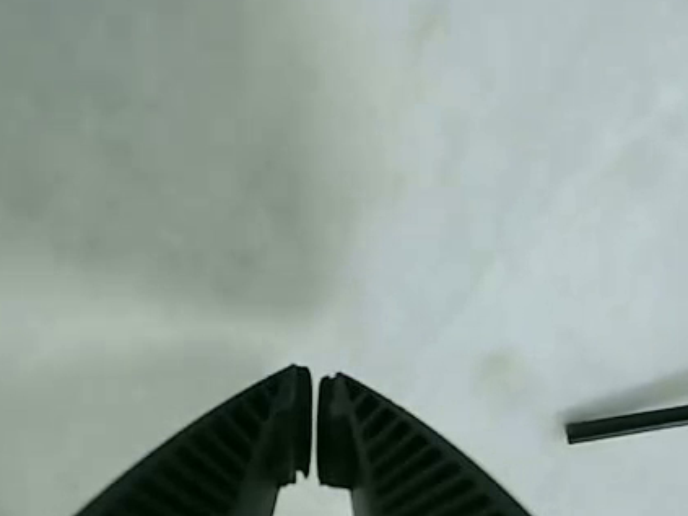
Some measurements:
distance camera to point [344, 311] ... 13.7 centimetres.
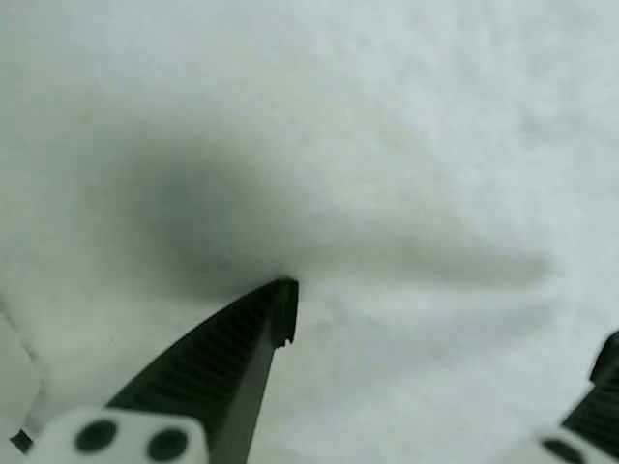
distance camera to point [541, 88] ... 10.9 centimetres.
